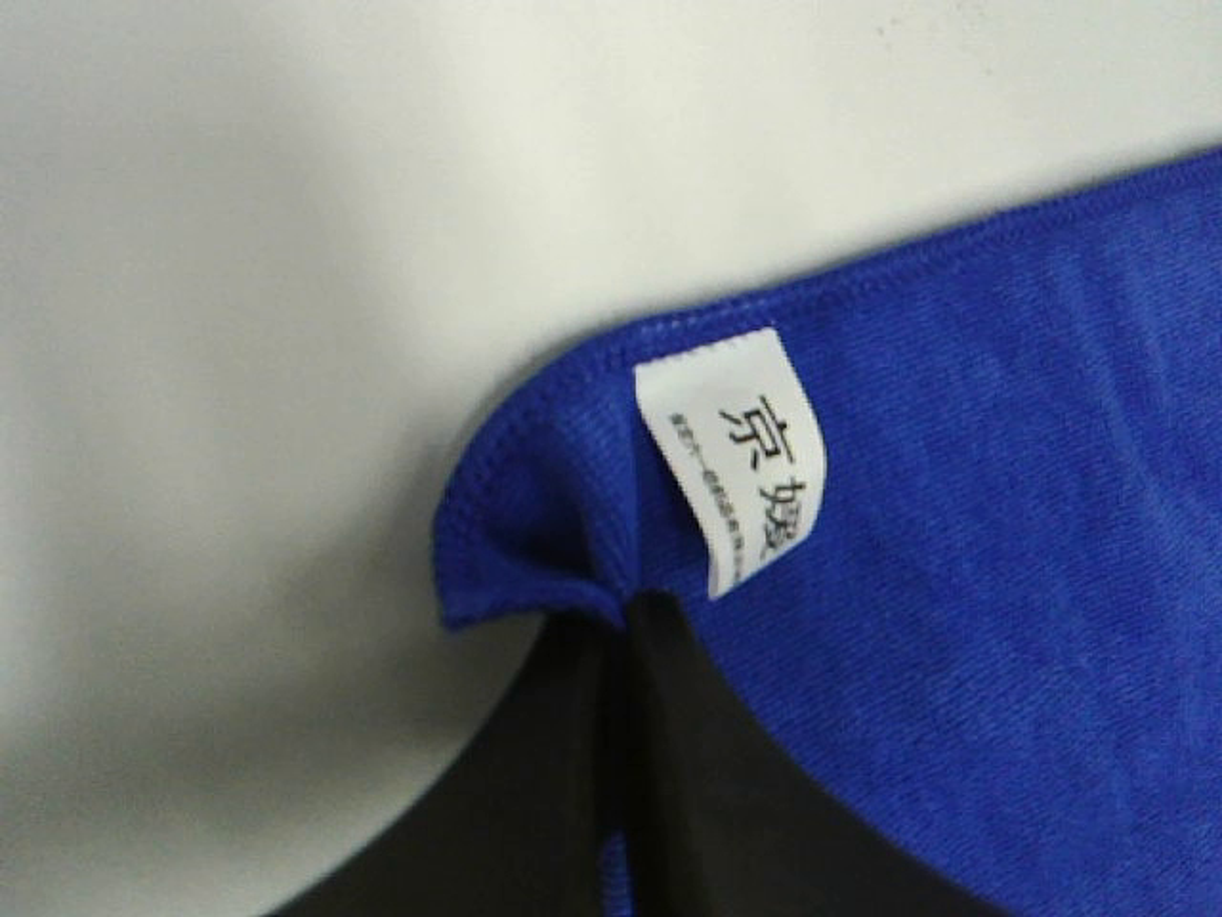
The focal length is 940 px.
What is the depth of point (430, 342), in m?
0.123
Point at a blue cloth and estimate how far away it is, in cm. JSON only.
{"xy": [982, 654], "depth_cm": 15.8}
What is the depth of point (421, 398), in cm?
12.1
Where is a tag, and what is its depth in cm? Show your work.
Location: (722, 405)
Opposite edges: (702, 347), (780, 554)
Apparent size = √((780 − 702)² + (554 − 347)²) = 221 px
True size ≈ 3.2 cm
Distance = focal length × true size / apparent size = 940 × 3.2 / 221 = 13.6 cm
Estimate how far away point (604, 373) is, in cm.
12.6
